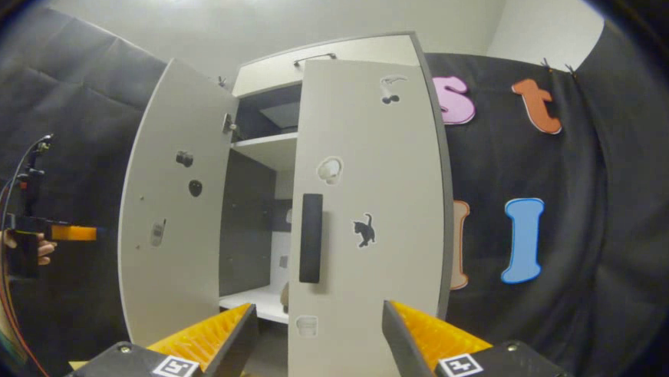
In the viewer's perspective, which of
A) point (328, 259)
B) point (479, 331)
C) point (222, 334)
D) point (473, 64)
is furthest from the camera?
point (473, 64)

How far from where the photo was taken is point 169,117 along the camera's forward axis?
0.401 m

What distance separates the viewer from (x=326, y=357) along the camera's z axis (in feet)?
0.998

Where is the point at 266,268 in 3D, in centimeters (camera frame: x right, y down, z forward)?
(-22.3, 29.7, 75.1)

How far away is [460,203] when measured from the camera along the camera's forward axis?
0.733 m

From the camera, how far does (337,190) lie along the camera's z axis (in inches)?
14.85

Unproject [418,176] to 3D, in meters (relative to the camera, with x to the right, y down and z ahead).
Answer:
(0.144, -0.024, 0.405)

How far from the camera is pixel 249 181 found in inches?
27.27

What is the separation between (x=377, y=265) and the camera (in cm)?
36.0

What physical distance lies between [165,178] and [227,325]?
16.35 inches

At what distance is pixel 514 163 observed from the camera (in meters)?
0.690

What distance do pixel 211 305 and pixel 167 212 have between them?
27.9 centimetres

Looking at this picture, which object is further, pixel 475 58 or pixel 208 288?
pixel 475 58

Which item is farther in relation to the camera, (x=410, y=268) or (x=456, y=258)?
(x=456, y=258)

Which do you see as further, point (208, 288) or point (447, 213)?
point (208, 288)

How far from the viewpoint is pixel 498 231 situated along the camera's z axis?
674 millimetres

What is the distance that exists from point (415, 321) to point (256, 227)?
66.8cm

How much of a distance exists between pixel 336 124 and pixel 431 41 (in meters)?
2.037

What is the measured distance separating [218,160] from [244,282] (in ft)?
1.302

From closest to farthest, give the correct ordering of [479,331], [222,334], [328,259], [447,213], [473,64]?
[222,334]
[328,259]
[447,213]
[479,331]
[473,64]

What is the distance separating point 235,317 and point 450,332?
0.116m

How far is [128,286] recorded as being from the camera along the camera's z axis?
0.911 feet

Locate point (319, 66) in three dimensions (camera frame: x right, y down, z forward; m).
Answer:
(-0.025, -0.272, 0.428)
